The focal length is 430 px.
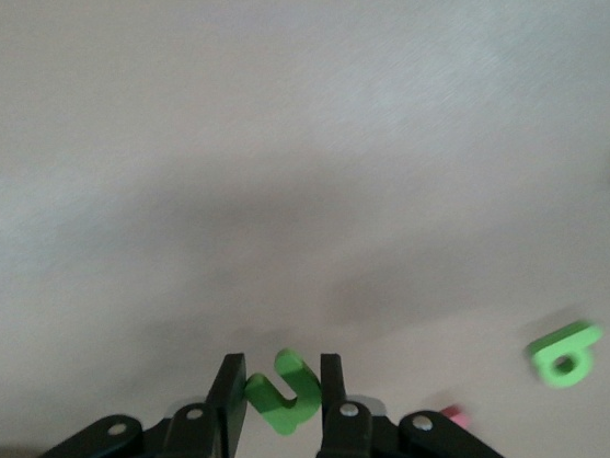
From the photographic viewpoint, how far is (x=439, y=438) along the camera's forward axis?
0.102m

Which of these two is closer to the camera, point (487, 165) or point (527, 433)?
point (487, 165)

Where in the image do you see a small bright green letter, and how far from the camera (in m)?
[305,390], 0.149 m

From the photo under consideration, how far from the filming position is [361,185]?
20.0cm

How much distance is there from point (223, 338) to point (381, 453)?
126 mm

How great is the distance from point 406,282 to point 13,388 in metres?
0.214

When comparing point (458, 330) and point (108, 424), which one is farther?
point (458, 330)

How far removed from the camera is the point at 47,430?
230mm

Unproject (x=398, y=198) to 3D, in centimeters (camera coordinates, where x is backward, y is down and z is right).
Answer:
(-20.0, -1.4, 4.4)

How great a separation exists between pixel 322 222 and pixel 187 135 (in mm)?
76

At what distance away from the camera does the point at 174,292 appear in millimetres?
213

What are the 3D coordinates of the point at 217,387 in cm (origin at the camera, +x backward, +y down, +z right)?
(-13.4, 5.0, -2.7)

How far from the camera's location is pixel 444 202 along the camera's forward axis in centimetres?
20.0

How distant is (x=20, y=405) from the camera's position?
0.750 feet

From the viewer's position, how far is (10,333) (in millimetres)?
221

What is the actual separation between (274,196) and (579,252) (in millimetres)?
150

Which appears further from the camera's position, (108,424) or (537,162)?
(537,162)

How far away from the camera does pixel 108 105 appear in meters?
0.198
